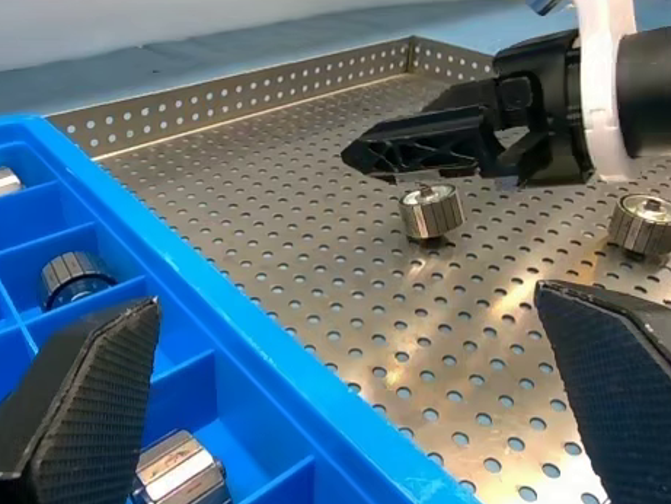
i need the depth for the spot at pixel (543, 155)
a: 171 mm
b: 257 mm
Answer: b: 257 mm
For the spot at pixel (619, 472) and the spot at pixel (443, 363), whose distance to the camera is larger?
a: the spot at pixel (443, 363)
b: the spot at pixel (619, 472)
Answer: a: the spot at pixel (443, 363)
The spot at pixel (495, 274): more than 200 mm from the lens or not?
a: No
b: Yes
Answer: b: Yes
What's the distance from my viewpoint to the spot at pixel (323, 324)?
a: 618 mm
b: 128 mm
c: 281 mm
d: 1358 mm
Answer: c: 281 mm
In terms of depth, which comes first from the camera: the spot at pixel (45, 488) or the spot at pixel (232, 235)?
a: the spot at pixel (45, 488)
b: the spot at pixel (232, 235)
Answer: a: the spot at pixel (45, 488)
